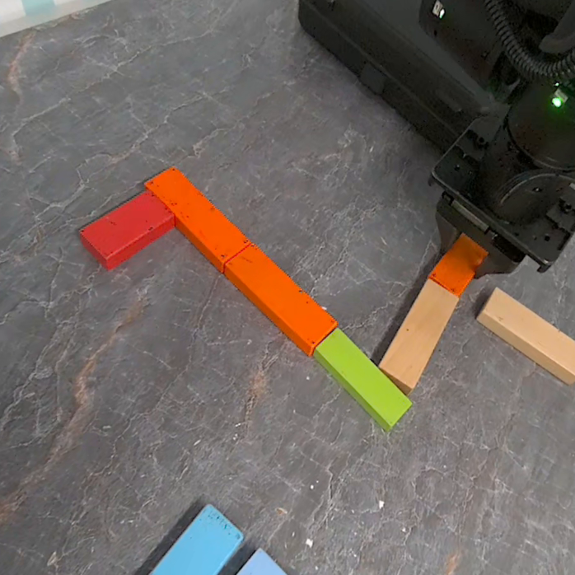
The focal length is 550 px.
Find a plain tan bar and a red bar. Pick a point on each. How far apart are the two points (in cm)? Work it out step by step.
Plain tan bar: at (419, 333), depth ≈ 41.6 cm
Red bar: at (130, 231), depth ≈ 40.0 cm
Difference across the image ≈ 22.3 cm
Depth difference = 41.6 - 40.0 = 1.6 cm
Total distance = sqrt(difference across the image^2 + depth difference^2) = sqrt(22.3^2 + 1.6^2) = 22.4 cm
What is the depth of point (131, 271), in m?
0.401
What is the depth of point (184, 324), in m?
0.390
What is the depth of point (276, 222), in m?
0.452
